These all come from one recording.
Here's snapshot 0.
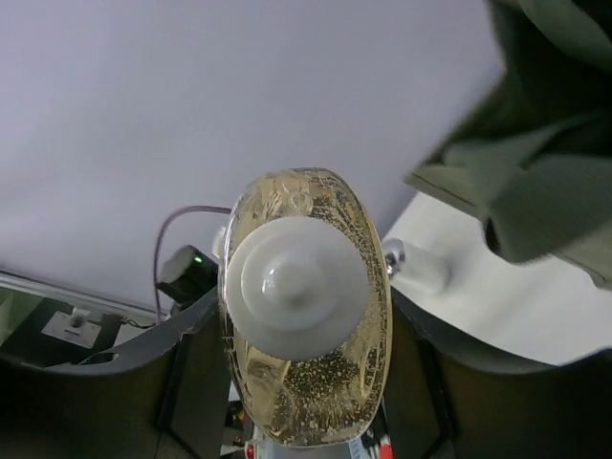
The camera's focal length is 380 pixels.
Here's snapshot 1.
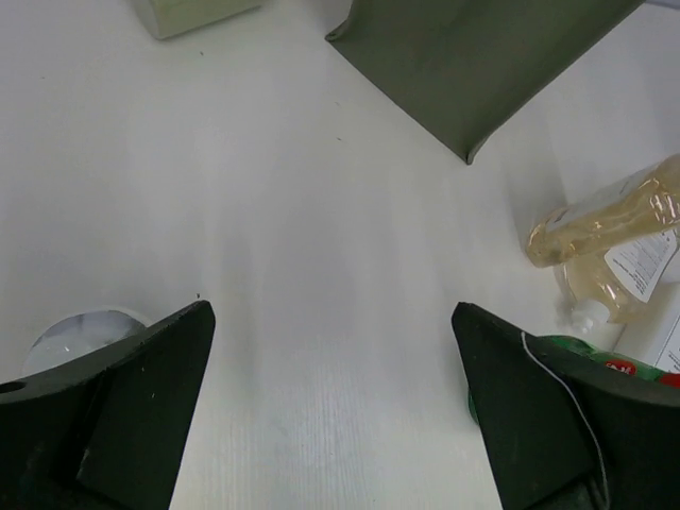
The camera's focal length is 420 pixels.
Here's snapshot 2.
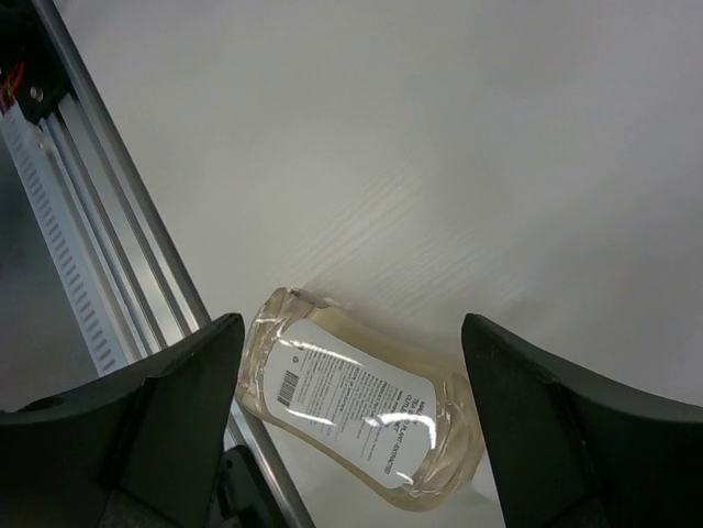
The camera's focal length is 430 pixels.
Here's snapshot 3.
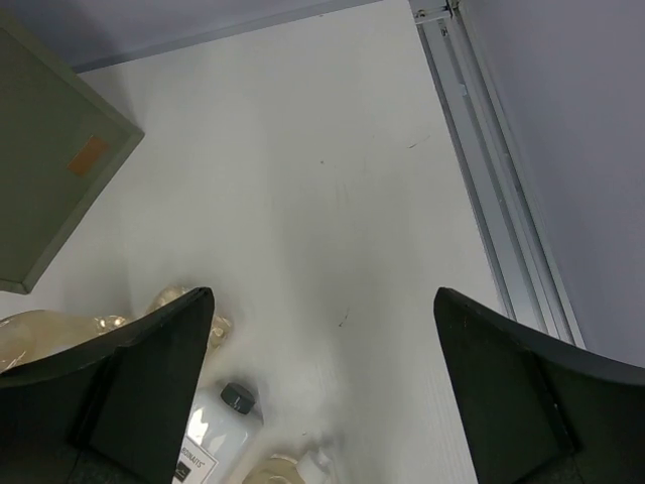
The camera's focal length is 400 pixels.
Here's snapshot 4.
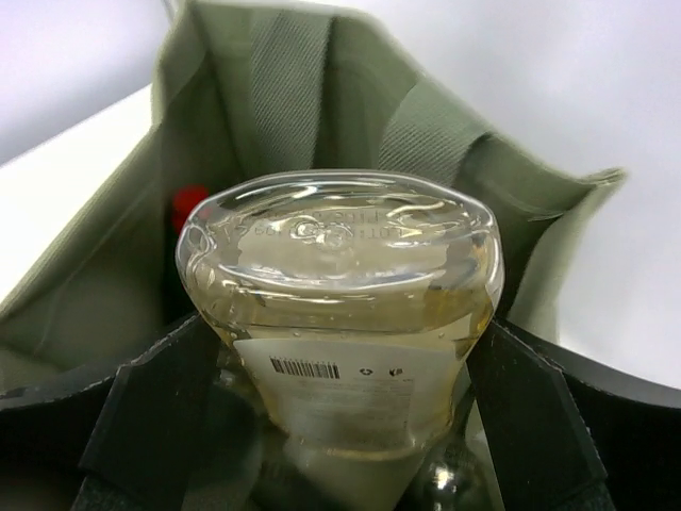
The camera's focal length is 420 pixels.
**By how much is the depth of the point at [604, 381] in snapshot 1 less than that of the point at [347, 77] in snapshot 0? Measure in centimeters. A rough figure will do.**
63 centimeters

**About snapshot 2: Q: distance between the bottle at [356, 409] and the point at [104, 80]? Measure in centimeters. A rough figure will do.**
About 42 centimeters

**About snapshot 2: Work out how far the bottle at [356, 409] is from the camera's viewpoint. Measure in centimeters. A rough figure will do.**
About 25 centimeters

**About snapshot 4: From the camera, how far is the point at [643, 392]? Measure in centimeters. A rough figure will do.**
About 7 centimeters

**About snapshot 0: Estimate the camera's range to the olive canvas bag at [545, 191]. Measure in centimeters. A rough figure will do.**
About 18 centimeters

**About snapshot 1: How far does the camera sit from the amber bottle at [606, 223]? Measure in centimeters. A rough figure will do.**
About 37 centimeters

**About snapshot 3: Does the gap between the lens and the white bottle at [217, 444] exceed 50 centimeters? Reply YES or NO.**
NO

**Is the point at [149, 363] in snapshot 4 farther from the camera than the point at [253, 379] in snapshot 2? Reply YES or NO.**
NO

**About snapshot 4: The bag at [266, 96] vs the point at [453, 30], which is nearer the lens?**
The bag at [266, 96]

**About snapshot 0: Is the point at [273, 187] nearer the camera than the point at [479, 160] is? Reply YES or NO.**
YES

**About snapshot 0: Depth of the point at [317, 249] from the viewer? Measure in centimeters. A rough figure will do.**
About 8 centimeters

